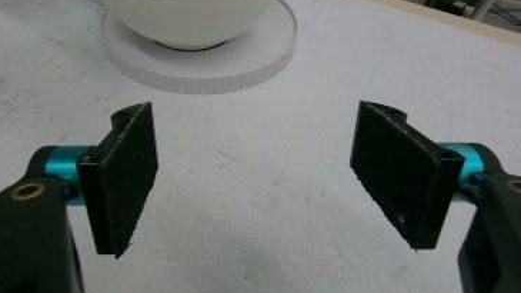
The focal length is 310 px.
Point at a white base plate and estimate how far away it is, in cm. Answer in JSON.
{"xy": [224, 69], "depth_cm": 22.3}
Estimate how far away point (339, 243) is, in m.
0.157
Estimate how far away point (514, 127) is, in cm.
21.8
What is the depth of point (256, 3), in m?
0.195
